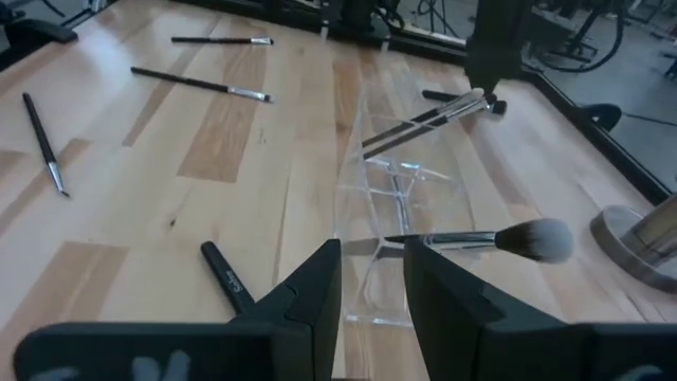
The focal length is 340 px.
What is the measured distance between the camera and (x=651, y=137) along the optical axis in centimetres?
299.5

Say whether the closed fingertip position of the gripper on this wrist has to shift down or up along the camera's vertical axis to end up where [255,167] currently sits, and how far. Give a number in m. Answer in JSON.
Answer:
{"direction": "up", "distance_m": 0.040}

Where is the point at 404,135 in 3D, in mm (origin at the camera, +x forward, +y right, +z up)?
(276, 52, 45)

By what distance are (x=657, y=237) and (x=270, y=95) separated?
0.414 metres

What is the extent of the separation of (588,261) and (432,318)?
0.313m

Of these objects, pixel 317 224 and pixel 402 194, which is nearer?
pixel 317 224

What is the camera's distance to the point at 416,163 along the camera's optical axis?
36.4 cm

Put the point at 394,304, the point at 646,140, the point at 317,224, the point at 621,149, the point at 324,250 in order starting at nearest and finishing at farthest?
the point at 324,250, the point at 394,304, the point at 317,224, the point at 621,149, the point at 646,140

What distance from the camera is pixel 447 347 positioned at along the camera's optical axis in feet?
0.237

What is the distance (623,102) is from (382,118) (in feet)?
14.068

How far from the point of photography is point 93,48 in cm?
38.5

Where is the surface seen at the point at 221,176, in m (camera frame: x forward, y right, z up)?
(0.285, -0.098, 0.013)

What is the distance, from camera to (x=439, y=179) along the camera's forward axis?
354 millimetres

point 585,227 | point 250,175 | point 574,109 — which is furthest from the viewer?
point 574,109

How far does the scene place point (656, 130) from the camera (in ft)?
10.250

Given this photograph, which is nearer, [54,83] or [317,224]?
[317,224]

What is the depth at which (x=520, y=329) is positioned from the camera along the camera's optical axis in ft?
0.166

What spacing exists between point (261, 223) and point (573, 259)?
0.280m

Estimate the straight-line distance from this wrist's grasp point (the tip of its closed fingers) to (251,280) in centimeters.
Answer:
13.7

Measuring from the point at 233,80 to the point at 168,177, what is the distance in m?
0.178

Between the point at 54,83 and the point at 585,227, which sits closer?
the point at 54,83

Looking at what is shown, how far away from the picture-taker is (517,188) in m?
0.375

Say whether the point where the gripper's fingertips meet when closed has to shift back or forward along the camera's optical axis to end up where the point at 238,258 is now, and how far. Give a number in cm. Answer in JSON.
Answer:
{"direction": "forward", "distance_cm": 12.2}

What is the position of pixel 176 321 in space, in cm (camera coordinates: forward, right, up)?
(19.3, -9.2, -7.3)

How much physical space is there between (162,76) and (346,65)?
0.256 metres

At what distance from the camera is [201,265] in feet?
0.727

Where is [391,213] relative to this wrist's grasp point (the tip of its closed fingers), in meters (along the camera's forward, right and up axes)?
(0.190, 0.035, 0.000)
